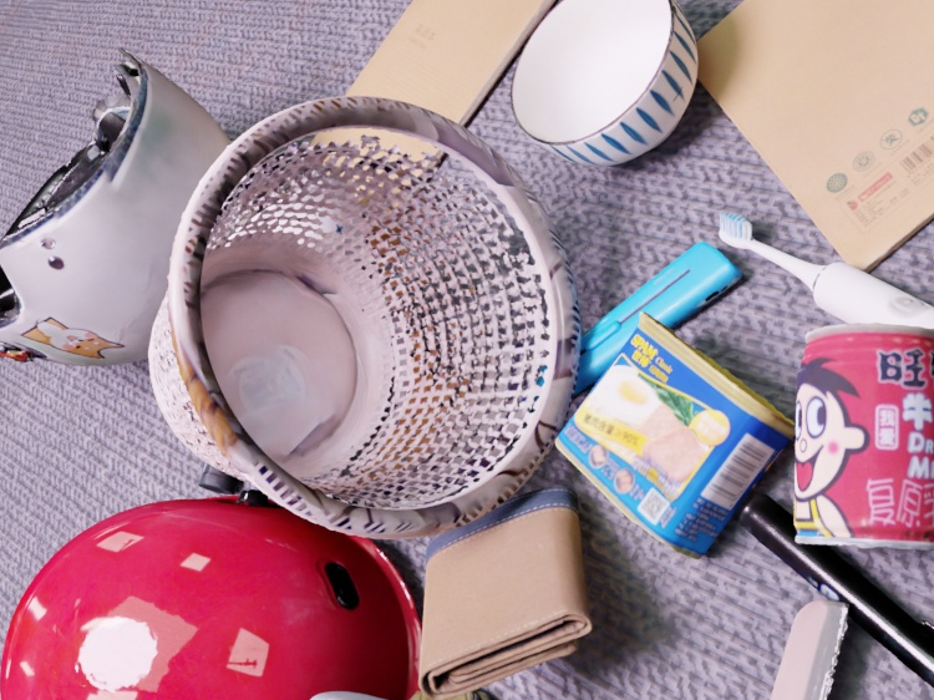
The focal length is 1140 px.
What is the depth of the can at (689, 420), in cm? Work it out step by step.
Edges: (595, 384), (747, 498)
True size ~ 9.6 cm
Size in pixels = sqrt((747 - 595)**2 + (498 - 384)**2) = 190 px
Distance from the camera = focal length * true size / size in pixels = 1140 * 9.6 / 190 = 57.6 cm
